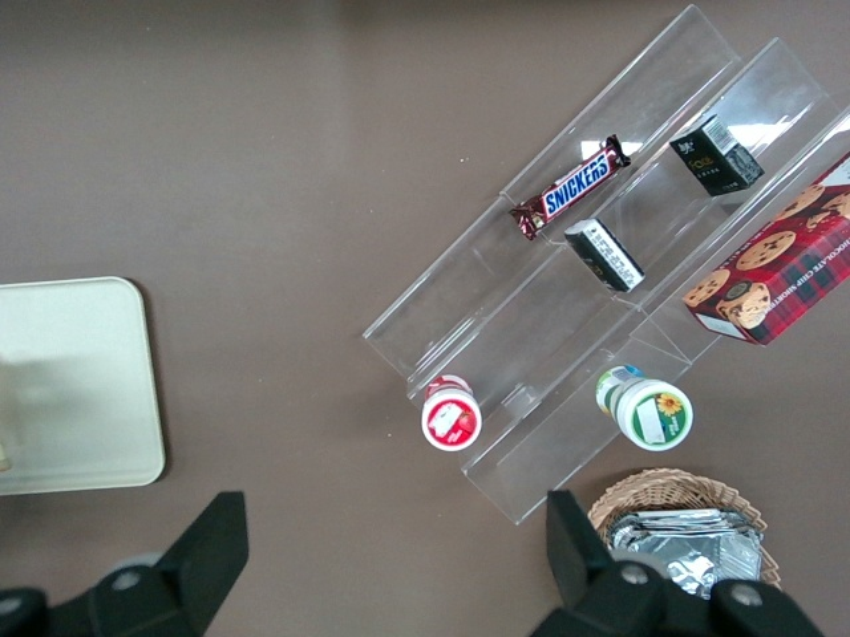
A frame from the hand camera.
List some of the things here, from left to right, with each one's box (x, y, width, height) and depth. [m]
- clear plastic tray: [364, 8, 474, 514], 0.621 m
- white red cup: [421, 376, 61, 75], 0.432 m
- chocolate candy bar: [511, 135, 120, 105], 0.532 m
- small black box: [564, 219, 80, 73], 0.456 m
- wicker basket: [588, 468, 193, 120], 0.621 m
- white green cup: [596, 365, 97, 86], 0.378 m
- small black box: [671, 115, 93, 81], 0.457 m

